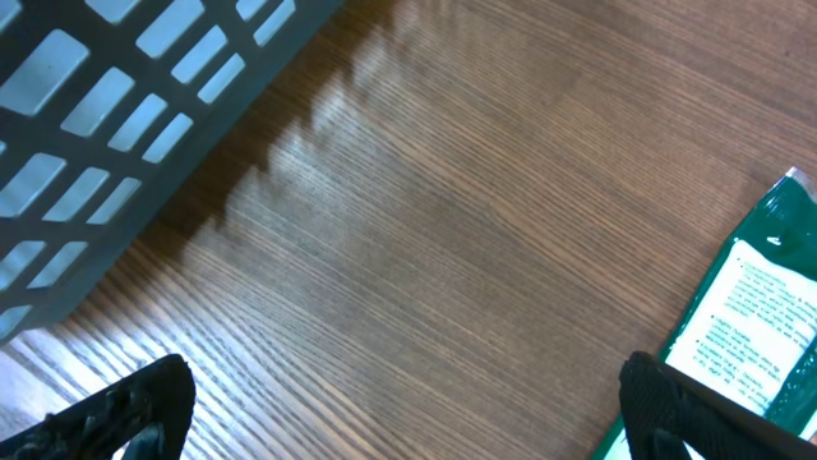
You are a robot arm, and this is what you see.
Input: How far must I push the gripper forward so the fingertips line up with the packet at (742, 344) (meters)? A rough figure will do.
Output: The packet at (742, 344): 0.09 m.
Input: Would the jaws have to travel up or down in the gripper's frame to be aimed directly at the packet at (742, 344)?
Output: Go down.
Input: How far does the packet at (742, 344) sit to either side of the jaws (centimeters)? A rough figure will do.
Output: Around 16 cm right.
